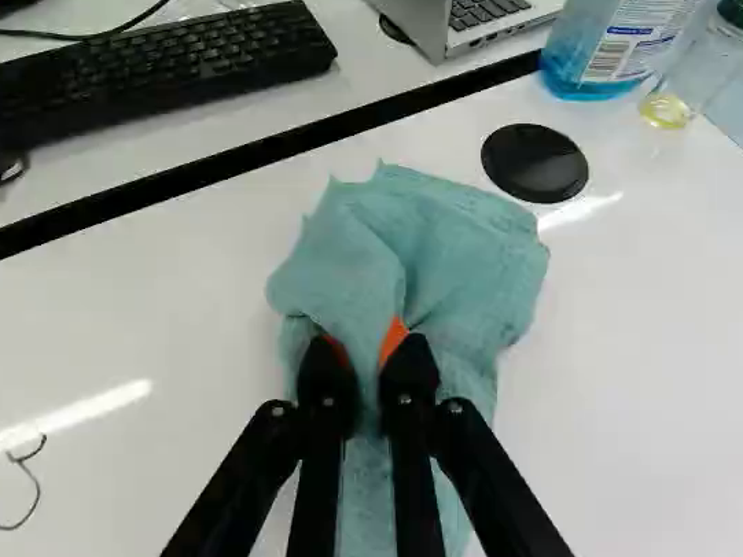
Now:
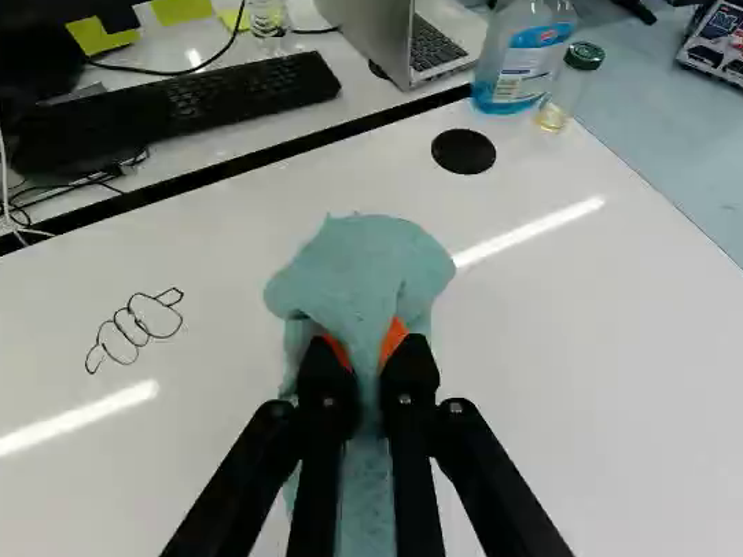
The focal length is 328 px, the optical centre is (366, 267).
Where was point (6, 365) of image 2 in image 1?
out of view
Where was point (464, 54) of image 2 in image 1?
[526, 6]
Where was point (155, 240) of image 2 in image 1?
[13, 326]
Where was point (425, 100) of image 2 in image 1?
[468, 77]
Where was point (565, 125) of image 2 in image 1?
[687, 123]
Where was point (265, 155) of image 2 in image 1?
[213, 167]
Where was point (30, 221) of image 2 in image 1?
out of view
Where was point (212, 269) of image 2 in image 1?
[100, 388]
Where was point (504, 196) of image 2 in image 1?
[609, 245]
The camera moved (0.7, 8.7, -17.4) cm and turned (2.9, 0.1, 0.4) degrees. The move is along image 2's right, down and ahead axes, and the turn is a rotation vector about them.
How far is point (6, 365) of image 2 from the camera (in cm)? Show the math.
In image 1: out of view, so can't triangulate
Estimated depth ≈ 31.7 cm
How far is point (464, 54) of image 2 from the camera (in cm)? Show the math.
In image 1: (526, 6)
Lens distortion: small
Without the rotation = (526, 6) rotated by (-2.9, -0.1, -0.4) degrees = (518, 31)
Shift in x = 518 - 464 = 54 px
Pixels from centre = 518 - 366 = 152 px
Depth = (focal length · move right - pixels from centre · move ahead) / shift = (328 · 0.7 - 152 · (-17.4)) / 54 = (229.6 - (-2644.8)) / 54 = 2874.4 / 54 = 53.2 cm
